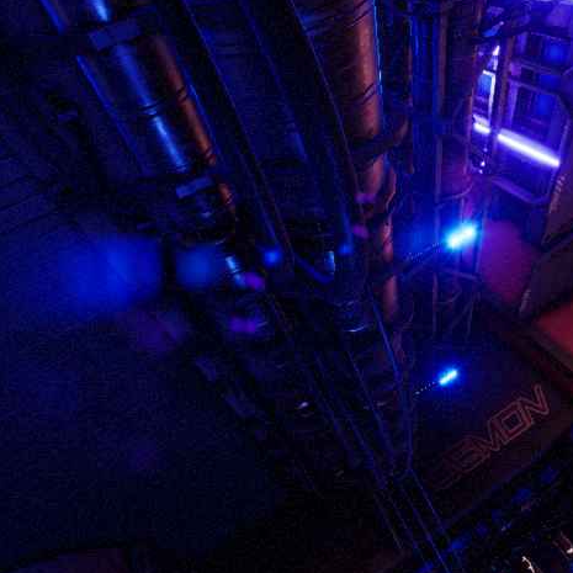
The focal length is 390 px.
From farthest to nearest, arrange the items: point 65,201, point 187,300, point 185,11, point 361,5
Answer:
point 187,300 > point 65,201 > point 361,5 > point 185,11

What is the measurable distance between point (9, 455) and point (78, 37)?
7.53 metres

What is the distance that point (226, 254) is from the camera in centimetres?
505

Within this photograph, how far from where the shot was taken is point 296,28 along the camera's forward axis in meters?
1.51

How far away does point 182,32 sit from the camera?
7.64 ft

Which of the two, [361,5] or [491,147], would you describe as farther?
[491,147]

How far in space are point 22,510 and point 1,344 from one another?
479 centimetres

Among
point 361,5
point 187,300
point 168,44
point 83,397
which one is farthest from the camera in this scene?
point 83,397

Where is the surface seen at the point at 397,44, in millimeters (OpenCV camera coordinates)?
(2990, -6509, 9873)

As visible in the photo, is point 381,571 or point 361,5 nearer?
point 361,5

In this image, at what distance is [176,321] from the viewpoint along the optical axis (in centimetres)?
681

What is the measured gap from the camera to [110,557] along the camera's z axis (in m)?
10.9

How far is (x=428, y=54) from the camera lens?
813 centimetres

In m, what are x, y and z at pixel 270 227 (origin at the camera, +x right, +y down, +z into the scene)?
(-0.11, -0.46, 3.00)

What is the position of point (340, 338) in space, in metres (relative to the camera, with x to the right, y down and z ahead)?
(0.66, 0.60, 4.74)

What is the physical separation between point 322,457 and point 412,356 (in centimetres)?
530

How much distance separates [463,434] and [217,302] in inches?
547

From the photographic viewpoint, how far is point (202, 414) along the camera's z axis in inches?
378

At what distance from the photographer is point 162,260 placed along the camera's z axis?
19.1 ft

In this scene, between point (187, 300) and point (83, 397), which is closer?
point (187, 300)

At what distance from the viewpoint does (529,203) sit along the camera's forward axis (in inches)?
635

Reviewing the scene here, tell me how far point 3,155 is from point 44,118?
79cm

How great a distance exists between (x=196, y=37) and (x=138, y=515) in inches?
476
